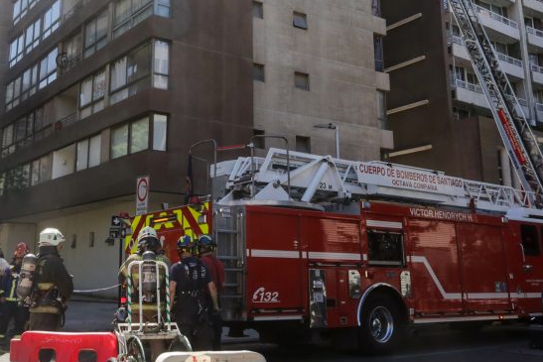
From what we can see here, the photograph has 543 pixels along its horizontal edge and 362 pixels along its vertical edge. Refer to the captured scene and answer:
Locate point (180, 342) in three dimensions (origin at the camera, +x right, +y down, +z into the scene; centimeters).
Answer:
(-89, 154, 612)

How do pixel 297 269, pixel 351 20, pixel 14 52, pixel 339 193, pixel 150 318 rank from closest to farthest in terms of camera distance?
pixel 150 318
pixel 297 269
pixel 339 193
pixel 351 20
pixel 14 52

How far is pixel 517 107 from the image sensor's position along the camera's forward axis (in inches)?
801

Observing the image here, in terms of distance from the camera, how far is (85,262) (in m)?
25.9

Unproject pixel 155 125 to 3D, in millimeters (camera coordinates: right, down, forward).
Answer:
(-3930, -1876, 20924)

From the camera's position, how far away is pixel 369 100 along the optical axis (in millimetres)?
28567

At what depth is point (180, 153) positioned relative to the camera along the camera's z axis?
21.1 metres

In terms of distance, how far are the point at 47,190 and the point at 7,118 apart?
29.8ft

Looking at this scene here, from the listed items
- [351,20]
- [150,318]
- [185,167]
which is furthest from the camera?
[351,20]

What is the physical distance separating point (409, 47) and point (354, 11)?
7211 millimetres

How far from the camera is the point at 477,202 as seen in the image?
15421 mm

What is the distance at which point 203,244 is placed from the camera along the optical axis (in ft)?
25.7

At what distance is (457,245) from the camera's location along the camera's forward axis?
43.0 feet

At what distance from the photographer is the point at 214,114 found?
2244 cm

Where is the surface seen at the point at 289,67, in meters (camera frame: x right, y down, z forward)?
(0.72, -4.70, 26.01)

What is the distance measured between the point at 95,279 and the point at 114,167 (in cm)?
547

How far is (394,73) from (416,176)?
74.5ft

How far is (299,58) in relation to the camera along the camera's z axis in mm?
26393

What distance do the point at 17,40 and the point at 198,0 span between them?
1598cm

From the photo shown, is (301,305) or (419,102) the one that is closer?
(301,305)

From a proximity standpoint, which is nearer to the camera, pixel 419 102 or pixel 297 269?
pixel 297 269

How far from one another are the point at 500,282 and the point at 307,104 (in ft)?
45.8

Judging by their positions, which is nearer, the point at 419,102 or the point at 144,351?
the point at 144,351
